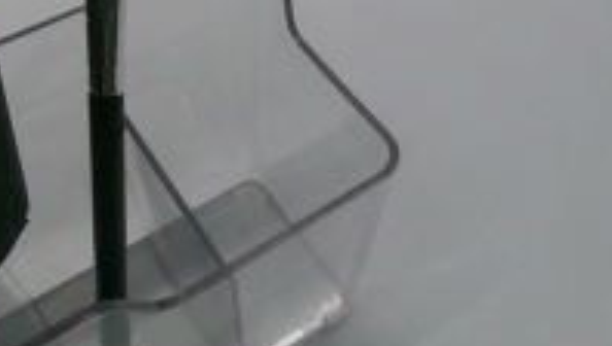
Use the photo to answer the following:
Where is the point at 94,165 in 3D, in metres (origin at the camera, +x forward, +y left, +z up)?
(0.147, 0.046, 0.002)

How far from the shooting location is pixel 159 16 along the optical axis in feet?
0.492

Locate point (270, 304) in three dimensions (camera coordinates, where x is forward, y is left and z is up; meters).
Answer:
(0.155, 0.008, -0.030)

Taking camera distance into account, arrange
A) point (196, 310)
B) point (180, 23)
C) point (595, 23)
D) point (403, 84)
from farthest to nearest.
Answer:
point (595, 23) > point (403, 84) > point (180, 23) > point (196, 310)

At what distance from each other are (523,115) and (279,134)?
11.3 cm

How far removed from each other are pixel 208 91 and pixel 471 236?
10.4 cm

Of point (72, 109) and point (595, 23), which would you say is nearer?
point (72, 109)

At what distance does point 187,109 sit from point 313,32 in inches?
4.22

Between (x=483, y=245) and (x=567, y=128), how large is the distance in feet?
0.209

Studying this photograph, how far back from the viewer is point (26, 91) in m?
0.142

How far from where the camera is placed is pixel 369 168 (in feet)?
0.494

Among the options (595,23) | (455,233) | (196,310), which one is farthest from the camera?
(595,23)

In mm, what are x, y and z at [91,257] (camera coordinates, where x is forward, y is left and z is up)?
(209, 66, -26)

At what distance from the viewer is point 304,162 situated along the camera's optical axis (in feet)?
0.599

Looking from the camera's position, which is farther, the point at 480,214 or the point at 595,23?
the point at 595,23

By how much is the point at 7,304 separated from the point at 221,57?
0.328 feet

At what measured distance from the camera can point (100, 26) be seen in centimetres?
13.3

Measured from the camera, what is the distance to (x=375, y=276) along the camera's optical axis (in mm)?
218

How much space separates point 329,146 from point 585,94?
0.146m

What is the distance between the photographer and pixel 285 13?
150mm

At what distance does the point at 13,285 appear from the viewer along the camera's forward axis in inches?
7.89

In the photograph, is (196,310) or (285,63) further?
(285,63)

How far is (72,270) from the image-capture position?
0.209 meters
